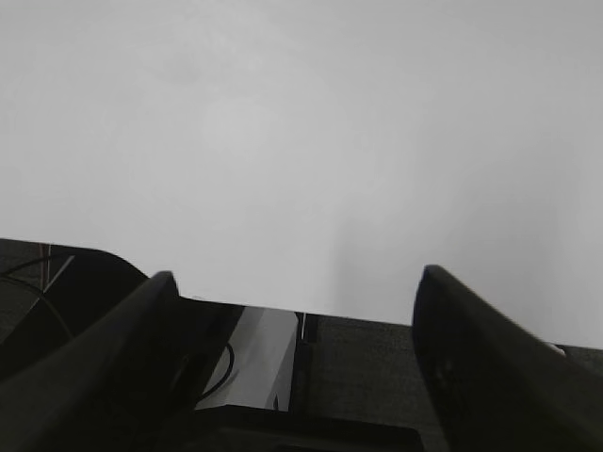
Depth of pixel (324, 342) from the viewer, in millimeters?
The camera is 1117mm from pixel (324, 342).
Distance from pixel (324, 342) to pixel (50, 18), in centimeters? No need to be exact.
Estimated: 98cm.
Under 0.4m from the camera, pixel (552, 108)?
yes
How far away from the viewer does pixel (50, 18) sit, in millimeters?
Roughly 256mm.
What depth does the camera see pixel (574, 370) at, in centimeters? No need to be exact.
8cm.
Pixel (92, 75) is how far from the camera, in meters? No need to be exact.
0.26m from the camera.
